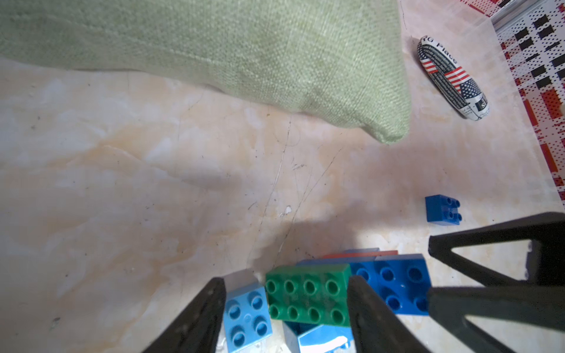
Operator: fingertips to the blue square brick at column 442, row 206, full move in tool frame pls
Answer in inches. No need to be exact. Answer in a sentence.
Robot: Measured from the fingertips in the gripper frame, the blue square brick at column 442, row 206 lies 8 in to the right, 2 in down and 5 in forward.
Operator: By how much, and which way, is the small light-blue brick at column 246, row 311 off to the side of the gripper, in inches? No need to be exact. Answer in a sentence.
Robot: Lining my fingers up with the small light-blue brick at column 246, row 311 takes a sideways move of 1 in to the left.
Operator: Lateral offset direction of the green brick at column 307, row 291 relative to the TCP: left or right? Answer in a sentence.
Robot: Relative to the end effector, the green brick at column 307, row 291 falls on the right.
